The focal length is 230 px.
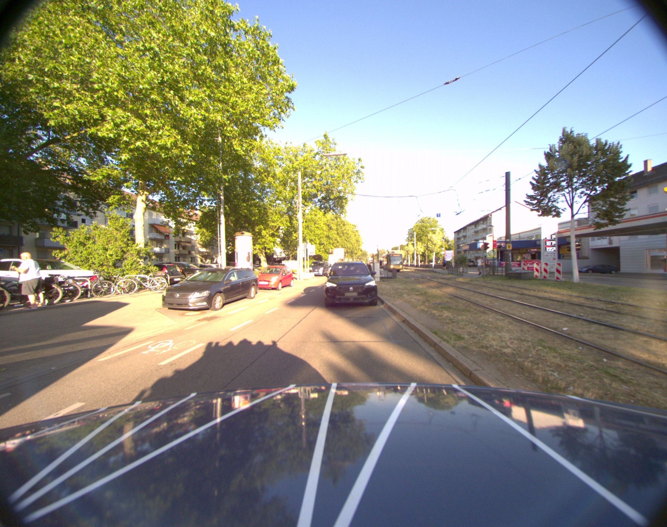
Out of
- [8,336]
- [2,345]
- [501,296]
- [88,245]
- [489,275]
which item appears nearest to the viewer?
[2,345]

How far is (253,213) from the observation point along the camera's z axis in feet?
78.9

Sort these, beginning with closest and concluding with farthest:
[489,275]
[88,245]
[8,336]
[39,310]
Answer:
1. [8,336]
2. [39,310]
3. [88,245]
4. [489,275]

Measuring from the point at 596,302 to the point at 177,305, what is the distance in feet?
47.1

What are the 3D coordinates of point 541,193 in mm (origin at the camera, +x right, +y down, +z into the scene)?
(10978, -3869, 12447)

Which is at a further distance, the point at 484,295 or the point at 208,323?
the point at 484,295

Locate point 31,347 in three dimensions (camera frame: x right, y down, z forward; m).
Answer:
(-6.26, 1.67, 4.84)

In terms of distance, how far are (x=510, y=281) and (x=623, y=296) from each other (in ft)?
23.3

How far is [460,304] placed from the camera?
856cm

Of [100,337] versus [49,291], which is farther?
[49,291]

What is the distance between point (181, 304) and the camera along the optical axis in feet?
24.1

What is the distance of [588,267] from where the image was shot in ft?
113

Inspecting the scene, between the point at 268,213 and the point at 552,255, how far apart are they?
3400cm

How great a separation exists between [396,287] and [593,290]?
8.74 meters

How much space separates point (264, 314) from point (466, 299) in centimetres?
805

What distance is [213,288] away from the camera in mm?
8263

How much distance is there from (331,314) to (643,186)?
4923 centimetres

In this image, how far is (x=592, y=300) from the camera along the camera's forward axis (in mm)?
8914

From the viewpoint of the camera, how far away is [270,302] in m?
10.7

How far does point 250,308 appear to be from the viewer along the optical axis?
371 inches

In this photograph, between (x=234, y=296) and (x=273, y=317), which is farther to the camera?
(x=234, y=296)

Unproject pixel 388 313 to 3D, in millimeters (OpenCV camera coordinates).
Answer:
(1734, 1502, 7488)

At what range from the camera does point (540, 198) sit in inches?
520
